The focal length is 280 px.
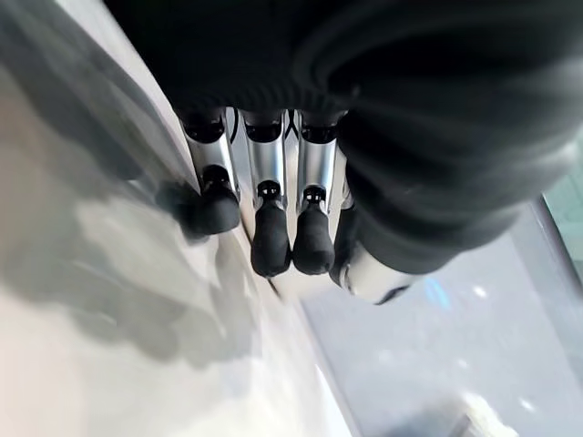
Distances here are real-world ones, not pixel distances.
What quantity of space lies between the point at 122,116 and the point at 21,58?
3.9 cm

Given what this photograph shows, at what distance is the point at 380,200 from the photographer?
77 mm

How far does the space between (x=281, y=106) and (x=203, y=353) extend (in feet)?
0.244

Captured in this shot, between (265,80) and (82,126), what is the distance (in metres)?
0.053

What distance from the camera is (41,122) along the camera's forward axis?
0.064 metres

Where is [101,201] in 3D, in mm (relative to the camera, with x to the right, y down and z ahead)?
(-49, -8, 71)

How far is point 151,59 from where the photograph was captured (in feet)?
0.218

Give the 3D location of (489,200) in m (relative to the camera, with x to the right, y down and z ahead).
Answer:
(0.042, -0.008, 0.062)

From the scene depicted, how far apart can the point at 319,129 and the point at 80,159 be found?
8.5 centimetres

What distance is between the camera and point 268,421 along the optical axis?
0.351 feet

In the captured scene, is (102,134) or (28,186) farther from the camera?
(102,134)

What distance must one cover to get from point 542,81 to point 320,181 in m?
0.100

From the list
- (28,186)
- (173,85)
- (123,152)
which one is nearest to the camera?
(28,186)

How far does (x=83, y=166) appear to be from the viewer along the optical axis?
0.071 meters

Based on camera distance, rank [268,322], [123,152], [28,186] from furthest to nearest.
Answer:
[268,322], [123,152], [28,186]

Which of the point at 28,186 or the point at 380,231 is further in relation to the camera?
the point at 380,231

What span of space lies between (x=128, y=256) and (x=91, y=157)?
0.029 metres

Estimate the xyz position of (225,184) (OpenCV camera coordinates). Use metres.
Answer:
(-0.032, -0.023, 0.129)

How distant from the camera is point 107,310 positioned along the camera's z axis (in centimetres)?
5.7

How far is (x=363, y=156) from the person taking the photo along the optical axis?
0.070 meters

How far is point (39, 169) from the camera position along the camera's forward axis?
5.7 cm

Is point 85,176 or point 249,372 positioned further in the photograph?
point 249,372

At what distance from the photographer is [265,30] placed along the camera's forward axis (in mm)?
55
